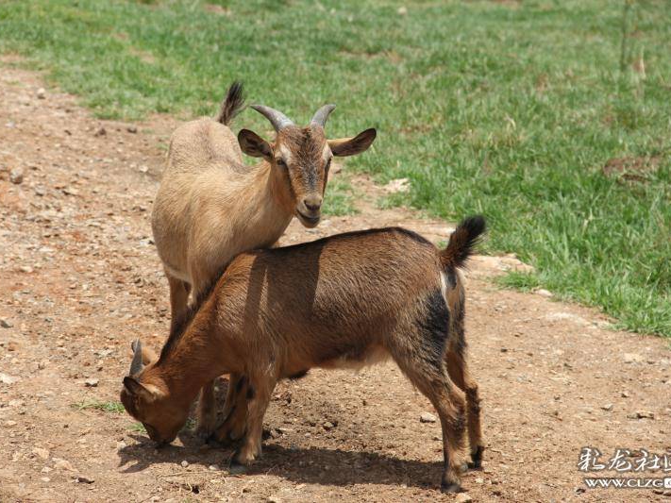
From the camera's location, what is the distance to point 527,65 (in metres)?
27.4

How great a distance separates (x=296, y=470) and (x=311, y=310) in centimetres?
94

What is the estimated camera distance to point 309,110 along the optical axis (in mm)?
22920

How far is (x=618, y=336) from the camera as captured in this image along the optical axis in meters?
14.0

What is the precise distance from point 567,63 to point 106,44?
6.93 metres

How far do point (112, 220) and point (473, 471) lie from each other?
24.1 feet

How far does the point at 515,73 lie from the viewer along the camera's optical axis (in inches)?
1051

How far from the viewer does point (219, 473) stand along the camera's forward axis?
34.4ft

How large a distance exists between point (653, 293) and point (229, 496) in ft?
20.4

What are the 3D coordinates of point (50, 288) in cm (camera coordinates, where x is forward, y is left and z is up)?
(1472, 226, -29)

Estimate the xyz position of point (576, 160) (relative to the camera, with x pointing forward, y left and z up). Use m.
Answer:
(19.40, -2.51, 0.95)

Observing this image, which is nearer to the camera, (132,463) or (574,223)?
(132,463)

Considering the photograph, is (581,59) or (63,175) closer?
(63,175)

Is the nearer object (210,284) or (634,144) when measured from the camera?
(210,284)

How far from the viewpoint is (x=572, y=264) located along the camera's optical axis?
1590 cm

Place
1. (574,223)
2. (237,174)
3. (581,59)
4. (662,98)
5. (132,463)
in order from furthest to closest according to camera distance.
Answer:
1. (581,59)
2. (662,98)
3. (574,223)
4. (237,174)
5. (132,463)

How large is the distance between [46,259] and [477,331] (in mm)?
3802

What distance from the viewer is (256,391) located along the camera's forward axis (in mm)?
10544

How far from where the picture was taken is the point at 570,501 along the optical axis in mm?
9893

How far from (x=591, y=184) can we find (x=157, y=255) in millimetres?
4696

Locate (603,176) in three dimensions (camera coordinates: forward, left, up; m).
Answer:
(18.58, -2.68, 0.75)

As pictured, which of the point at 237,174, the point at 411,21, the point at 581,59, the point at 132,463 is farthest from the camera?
the point at 411,21

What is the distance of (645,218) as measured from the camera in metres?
17.1
